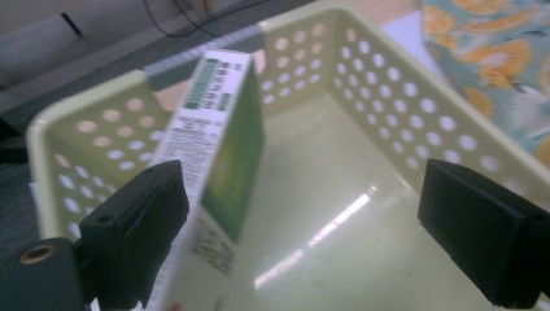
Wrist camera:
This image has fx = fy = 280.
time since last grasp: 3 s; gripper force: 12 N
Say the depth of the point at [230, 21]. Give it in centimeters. 132.6
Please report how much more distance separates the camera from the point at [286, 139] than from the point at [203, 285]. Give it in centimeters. 9.9
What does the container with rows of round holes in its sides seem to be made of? It seems to be made of plastic.
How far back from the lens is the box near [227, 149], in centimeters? 13.9
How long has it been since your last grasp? 3 seconds
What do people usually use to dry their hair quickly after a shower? A hair dryer
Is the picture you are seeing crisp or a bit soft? It is a bit soft and blurry, so the small print is hard to read.
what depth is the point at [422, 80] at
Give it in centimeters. 16.3
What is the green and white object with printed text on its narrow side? It is a box, which looks like product packaging.
